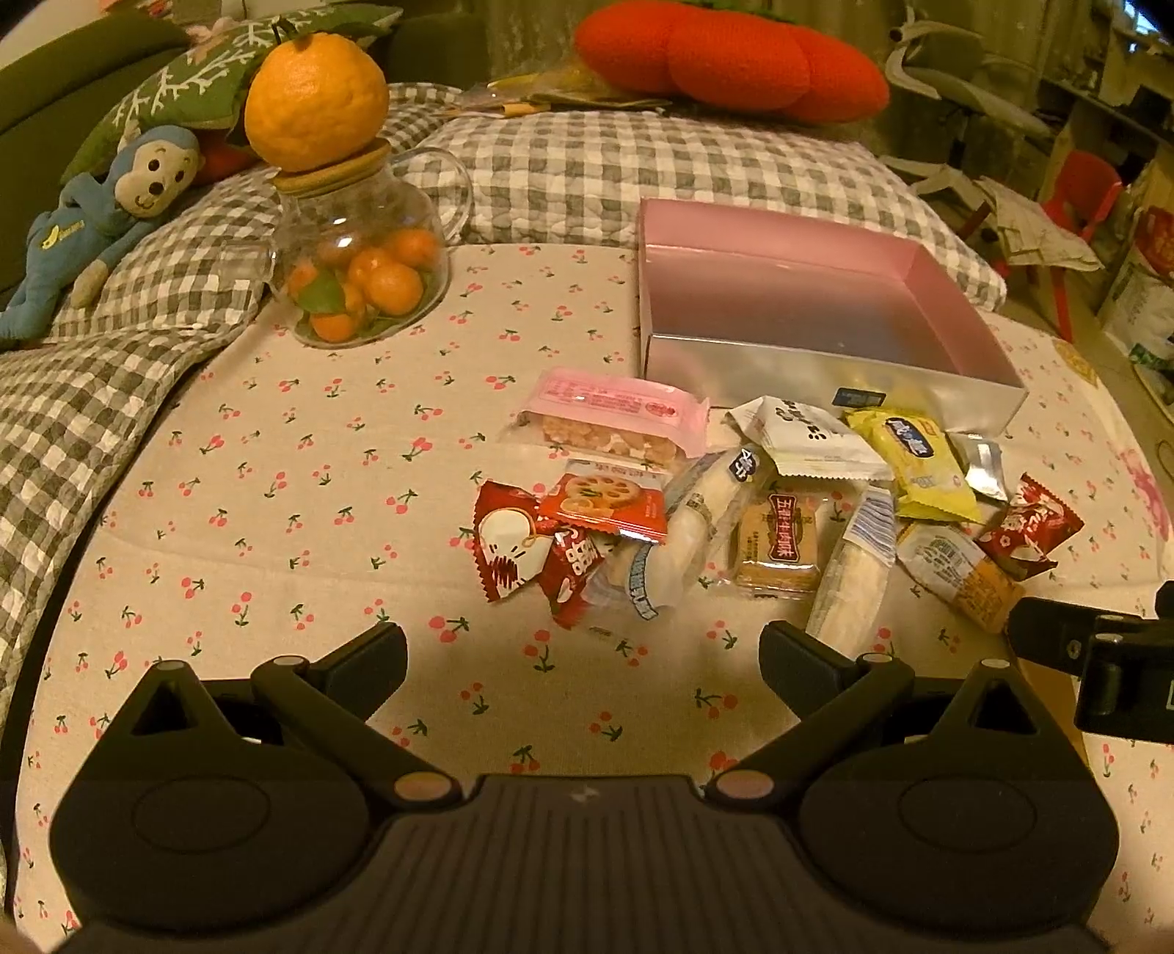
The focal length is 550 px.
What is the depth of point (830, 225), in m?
0.380
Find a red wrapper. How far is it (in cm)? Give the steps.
Position in the image: (511, 538)
Edge pixels: (513, 590), (515, 487)
Size in the image = √((515 - 513)² + (590 - 487)²) = 103 px
True size ≈ 4.2 cm
Depth = focal length · true size / size in the image = 550 · 4.2 / 103 = 22.4 cm
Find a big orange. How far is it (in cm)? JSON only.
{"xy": [315, 104], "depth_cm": 22.8}
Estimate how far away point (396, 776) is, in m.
0.061
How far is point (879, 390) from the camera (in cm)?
27.5
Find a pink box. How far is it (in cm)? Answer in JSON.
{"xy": [756, 303], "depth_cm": 36.9}
